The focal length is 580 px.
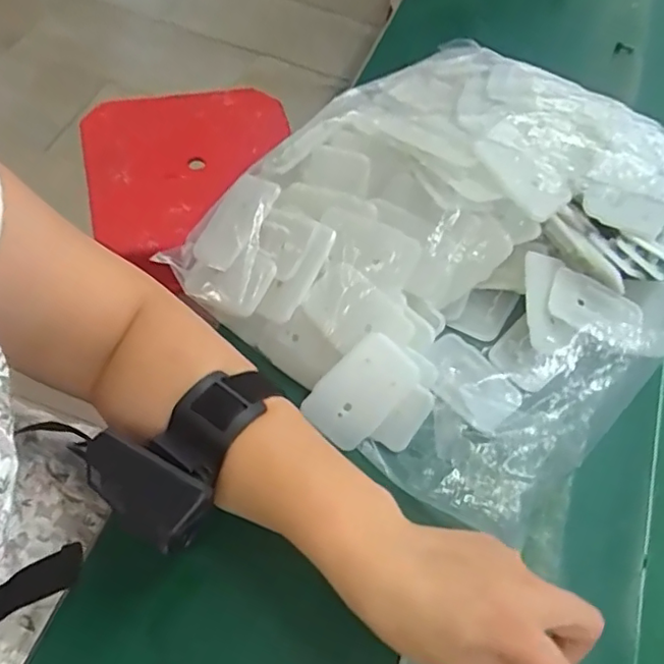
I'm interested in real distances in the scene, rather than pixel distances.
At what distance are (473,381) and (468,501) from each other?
82 mm

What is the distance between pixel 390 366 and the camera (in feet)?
1.130

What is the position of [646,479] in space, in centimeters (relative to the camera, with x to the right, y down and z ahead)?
(18.6, 8.7, 32.9)

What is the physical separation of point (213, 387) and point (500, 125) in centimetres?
24.5

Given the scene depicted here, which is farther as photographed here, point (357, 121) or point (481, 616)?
point (357, 121)

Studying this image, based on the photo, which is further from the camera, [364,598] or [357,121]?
[357,121]

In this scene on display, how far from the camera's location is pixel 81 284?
0.300 m

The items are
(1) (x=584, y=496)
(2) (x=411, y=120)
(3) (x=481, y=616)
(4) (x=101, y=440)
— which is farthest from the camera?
(2) (x=411, y=120)

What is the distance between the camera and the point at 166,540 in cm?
25.8

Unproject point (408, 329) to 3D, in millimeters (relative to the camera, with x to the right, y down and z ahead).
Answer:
(49, -1, 368)

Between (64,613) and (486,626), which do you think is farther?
(64,613)

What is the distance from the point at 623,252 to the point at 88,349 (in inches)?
13.41

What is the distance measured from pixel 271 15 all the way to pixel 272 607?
5.543 feet

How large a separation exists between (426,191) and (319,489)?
0.209 meters

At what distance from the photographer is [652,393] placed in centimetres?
35.8

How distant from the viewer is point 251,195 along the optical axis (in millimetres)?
411

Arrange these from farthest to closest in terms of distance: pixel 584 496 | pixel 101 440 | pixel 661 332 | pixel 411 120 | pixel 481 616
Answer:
pixel 411 120, pixel 661 332, pixel 584 496, pixel 101 440, pixel 481 616

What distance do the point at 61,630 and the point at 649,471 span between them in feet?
1.136

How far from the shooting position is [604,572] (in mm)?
305

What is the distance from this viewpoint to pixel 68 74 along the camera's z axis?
1795mm

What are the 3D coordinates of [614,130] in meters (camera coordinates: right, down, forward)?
(0.190, -0.133, 0.400)

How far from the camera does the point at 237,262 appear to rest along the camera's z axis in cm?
39.0

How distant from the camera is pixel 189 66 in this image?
169.4 cm
